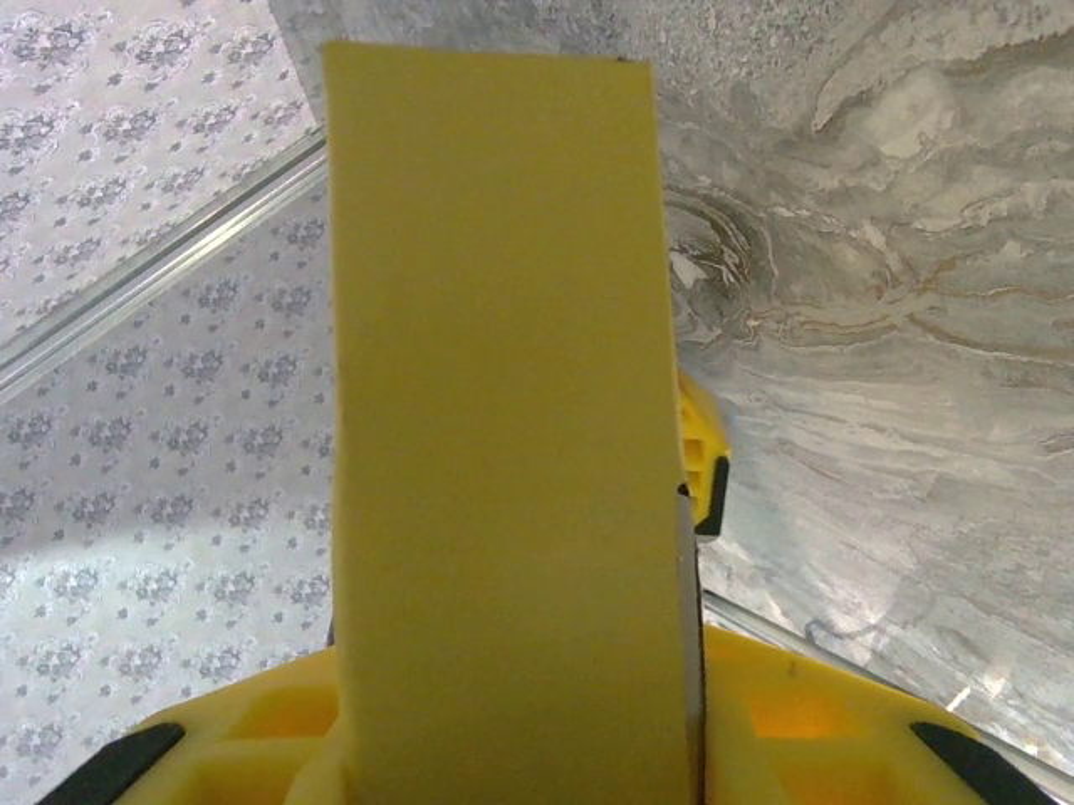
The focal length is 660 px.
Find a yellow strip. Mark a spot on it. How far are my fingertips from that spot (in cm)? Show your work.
Where the fingertips would meet: at (546, 651), depth: about 9.3 cm
Yellow strip: at (512, 669), depth: about 6.0 cm
Ahead = object depth - fingertip depth = 6.0 - 9.3 = -3.3 cm
Right of the fingertips: about -0.4 cm
Down from the fingertips: about -1.1 cm
Distance = sqrt(ahead^2 + right^2 + down^2) = sqrt((-3.3)^2 + (-0.4)^2 + (-1.1)^2) = 3.5 cm
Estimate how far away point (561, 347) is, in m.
0.062
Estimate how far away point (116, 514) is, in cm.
75.4
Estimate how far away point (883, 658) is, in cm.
40.0
